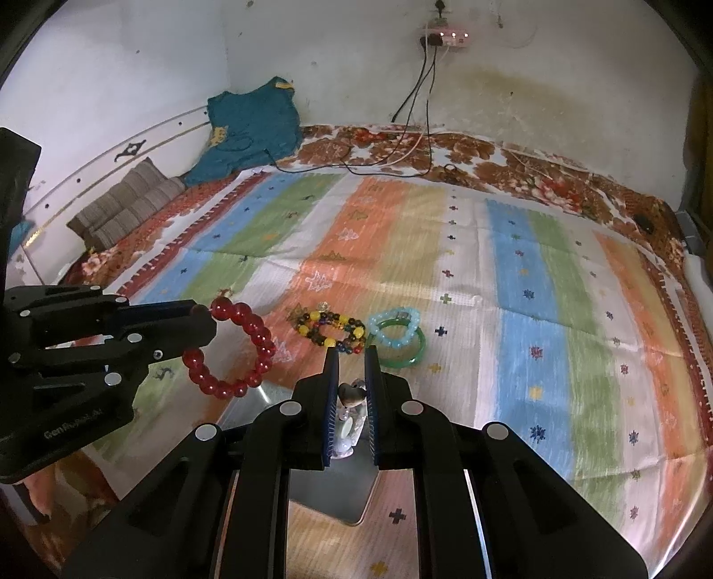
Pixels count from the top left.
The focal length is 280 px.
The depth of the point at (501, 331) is 33.0 cm.
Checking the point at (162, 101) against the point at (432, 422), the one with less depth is the point at (432, 422).
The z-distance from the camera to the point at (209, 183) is 74.1 cm.
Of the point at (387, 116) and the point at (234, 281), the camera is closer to the point at (234, 281).
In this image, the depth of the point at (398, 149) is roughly 80.4 cm.
